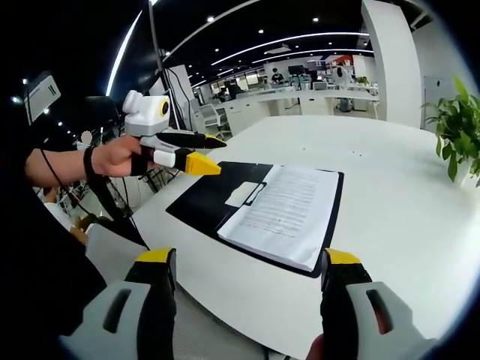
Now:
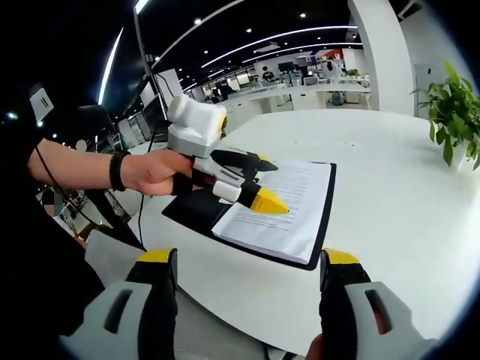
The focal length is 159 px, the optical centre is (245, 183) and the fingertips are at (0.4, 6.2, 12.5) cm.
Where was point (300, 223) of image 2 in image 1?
[307, 231]
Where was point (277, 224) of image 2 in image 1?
[284, 231]
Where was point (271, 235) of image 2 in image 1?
[278, 241]
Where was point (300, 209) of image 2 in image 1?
[307, 217]
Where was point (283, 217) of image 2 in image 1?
[290, 223]
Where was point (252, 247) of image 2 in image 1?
[258, 251]
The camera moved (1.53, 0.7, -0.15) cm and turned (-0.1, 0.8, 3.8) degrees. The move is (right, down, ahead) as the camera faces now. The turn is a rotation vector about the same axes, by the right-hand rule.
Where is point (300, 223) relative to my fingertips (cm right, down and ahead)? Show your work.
In image 1: (307, 231)
Lens distortion: small
Corrected for the turn = (307, 231) rotated by (0.1, -0.8, -3.8) degrees = (307, 226)
Shift in x = 307 - 300 = 7 px, too small to triangulate
Depth by eye ≈ 28.3 cm
Right of the camera ≈ 10.4 cm
Down from the camera ≈ 7.7 cm
From the fingertips = (right, down, depth) - fingertips = (10.4, 7.7, 28.3) - (0.4, 6.2, 12.5) = (10.0, 1.5, 15.8) cm
Would the fingertips close on that exact spot? no
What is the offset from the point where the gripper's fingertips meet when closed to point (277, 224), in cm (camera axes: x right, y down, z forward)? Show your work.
In image 1: (284, 231)
Lens distortion: small
Corrected for the turn = (284, 231) rotated by (0.1, -0.8, -3.8) degrees = (285, 228)
Shift in x = 285 - 277 = 8 px, too small to triangulate
Depth by eye ≈ 30.2 cm
Right of the camera ≈ 6.3 cm
Down from the camera ≈ 8.2 cm
From the fingertips = (right, down, depth) - fingertips = (6.3, 8.2, 30.2) - (0.4, 6.2, 12.5) = (5.9, 2.0, 17.7) cm
Would the fingertips close on that exact spot? no
